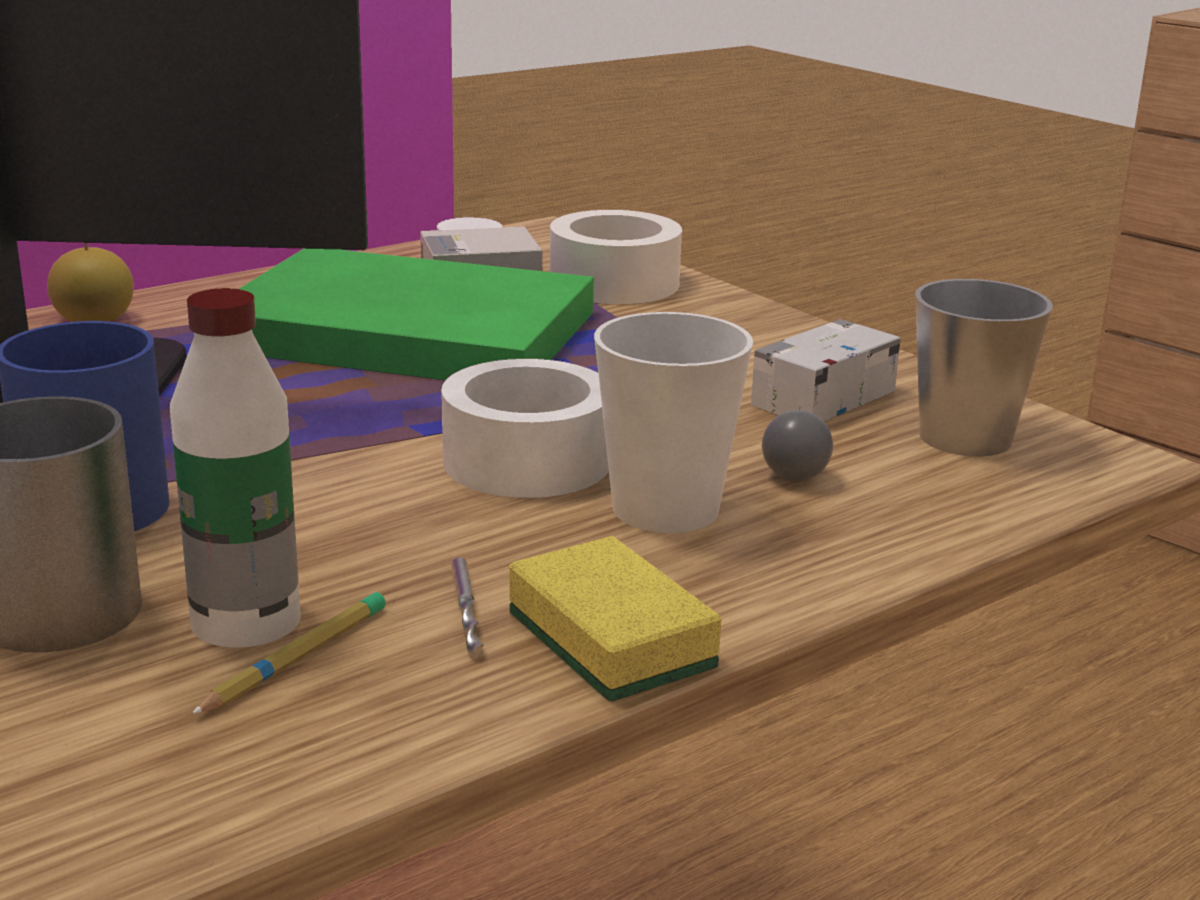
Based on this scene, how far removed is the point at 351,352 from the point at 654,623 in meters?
0.441

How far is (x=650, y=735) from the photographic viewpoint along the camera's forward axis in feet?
2.358

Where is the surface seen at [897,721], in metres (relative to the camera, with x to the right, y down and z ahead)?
(0.399, 0.364, 2.076)

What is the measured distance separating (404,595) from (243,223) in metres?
0.315

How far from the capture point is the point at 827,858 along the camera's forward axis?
1811 mm

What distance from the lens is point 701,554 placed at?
2.778 ft

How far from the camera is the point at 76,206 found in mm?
982

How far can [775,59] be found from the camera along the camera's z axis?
6.807 metres

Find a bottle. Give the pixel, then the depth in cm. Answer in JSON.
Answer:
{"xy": [234, 479], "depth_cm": 71.2}

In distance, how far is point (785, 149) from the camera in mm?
5195

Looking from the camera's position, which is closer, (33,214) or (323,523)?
(323,523)

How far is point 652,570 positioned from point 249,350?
0.222 meters

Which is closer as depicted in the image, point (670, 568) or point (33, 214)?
point (670, 568)

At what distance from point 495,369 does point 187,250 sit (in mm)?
617

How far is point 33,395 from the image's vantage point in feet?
2.654

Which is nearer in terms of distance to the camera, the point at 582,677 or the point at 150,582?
the point at 582,677

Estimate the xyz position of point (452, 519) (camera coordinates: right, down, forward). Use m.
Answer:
(-0.084, 0.039, 0.879)

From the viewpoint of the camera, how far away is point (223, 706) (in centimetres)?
69.9
